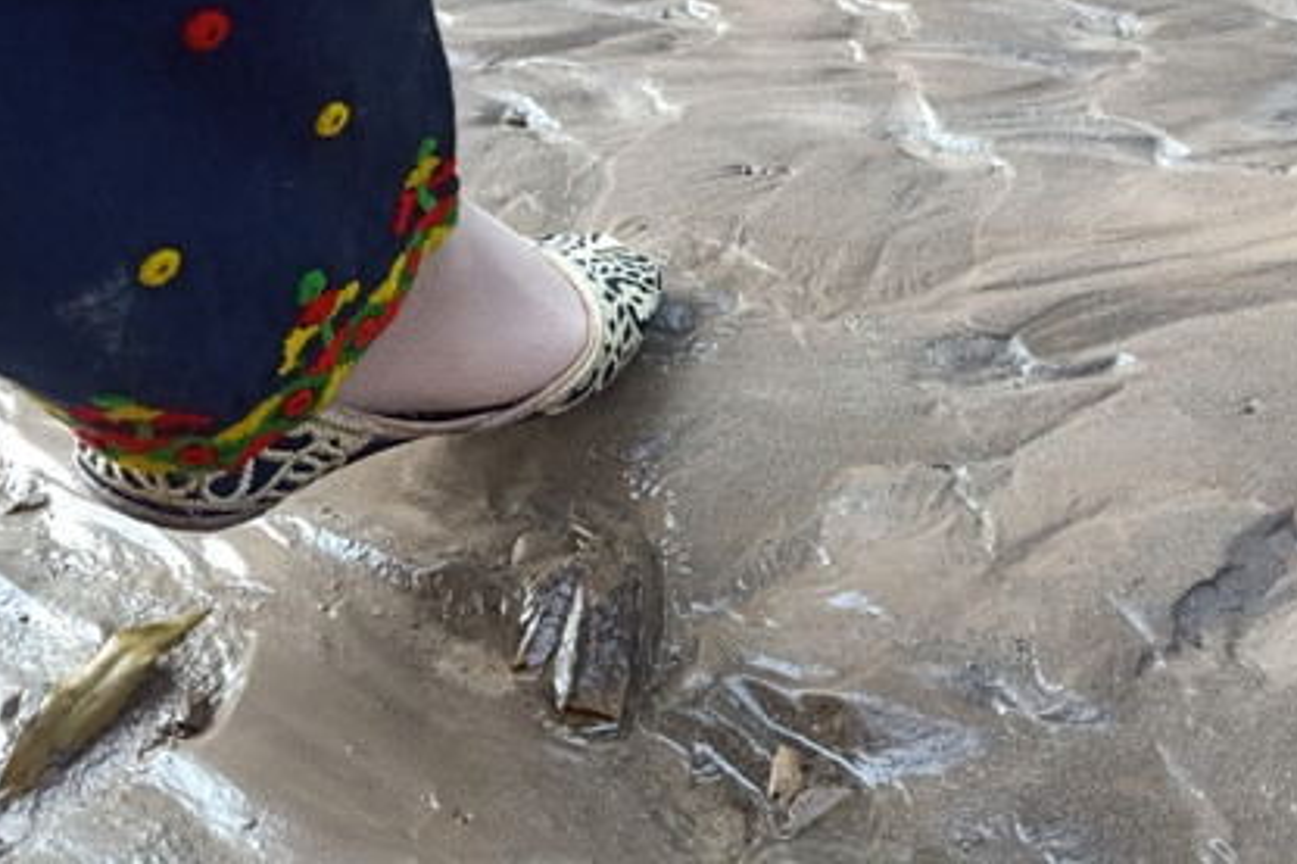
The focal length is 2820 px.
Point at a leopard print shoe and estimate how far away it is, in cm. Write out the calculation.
Pixel: (369, 435)
Edges: (120, 509), (656, 297)
Span in pixels = √((656 - 120)² + (509 - 297)²) = 576 px
Physical span ≈ 22.0 cm
Distance from the camera = focal length × physical span / span in pixels = 2820 × 22.0 / 576 = 107.7 cm
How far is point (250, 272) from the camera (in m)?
0.94
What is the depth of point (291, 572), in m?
1.10
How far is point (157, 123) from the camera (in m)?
0.90
